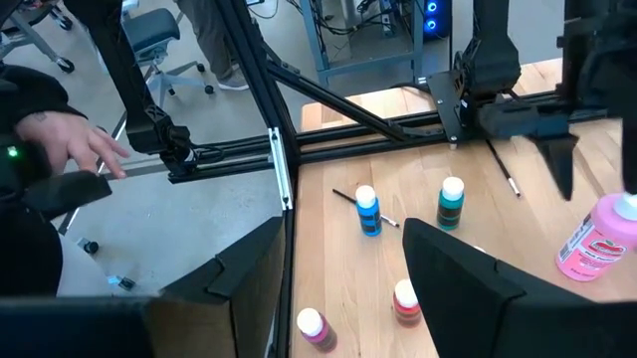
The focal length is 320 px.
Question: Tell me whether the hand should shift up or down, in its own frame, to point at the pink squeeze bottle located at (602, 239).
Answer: Down.

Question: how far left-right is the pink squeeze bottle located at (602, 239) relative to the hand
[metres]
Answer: 0.294 m to the right.

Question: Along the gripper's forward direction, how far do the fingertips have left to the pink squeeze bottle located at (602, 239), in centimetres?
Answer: 20.1 cm.

